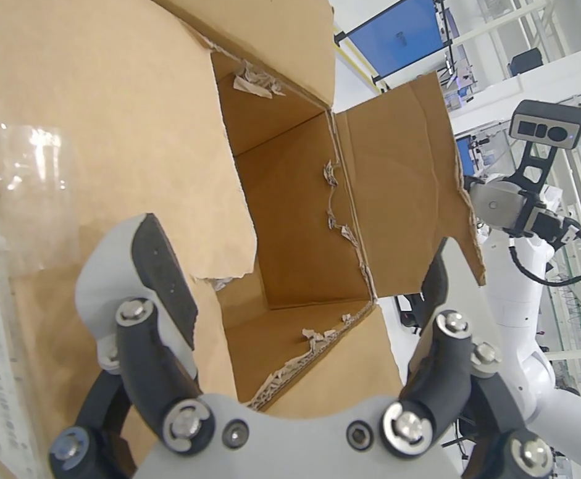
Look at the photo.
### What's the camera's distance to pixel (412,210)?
31.1 cm.

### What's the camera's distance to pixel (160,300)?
8.7 cm.

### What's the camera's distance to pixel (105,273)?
8.1 cm.

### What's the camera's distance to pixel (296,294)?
38.1 cm.

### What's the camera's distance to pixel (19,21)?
9.6 cm.

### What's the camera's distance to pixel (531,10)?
415.5 cm.

